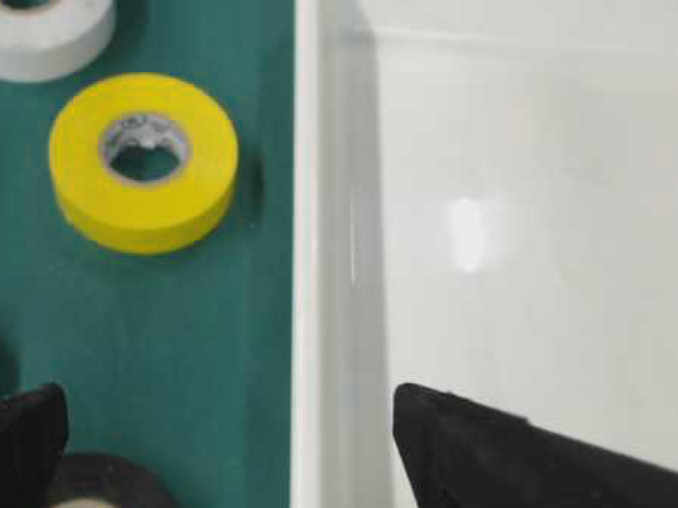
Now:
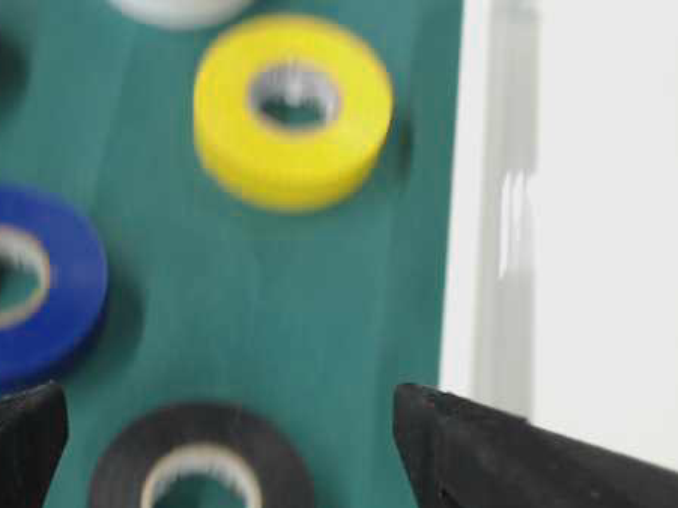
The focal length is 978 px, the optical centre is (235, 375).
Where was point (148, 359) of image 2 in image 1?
hidden
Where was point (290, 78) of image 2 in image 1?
[141, 127]
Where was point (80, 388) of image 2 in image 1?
out of view
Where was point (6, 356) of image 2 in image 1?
out of view
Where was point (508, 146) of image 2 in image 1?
[356, 174]
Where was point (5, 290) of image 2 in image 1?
out of view
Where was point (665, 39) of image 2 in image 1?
[497, 56]
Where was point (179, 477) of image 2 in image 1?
out of view
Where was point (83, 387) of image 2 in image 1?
out of view
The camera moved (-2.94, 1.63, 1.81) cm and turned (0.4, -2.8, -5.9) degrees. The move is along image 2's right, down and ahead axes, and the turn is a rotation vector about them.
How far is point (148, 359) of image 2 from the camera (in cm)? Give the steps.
Match in image 1: hidden, so can't triangulate
Depth by eye: about 33.6 cm
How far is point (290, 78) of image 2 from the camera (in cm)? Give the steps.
Match in image 1: (141, 127)
Lens distortion: small
Without the rotation = (141, 127) rotated by (-0.4, 2.8, 5.9) degrees = (215, 129)
Disparity in x = 215 - 290 = -75 px
Pixels from centre = 215 - 235 = -20 px
Depth = (focal length * move right - pixels from centre * move ahead) / disparity = (978 * (-2.94) - (-20) * 1.81) / (-75) = (-2875.32 - (-36.2)) / (-75) = -2839.12 / (-75) = 37.9 cm
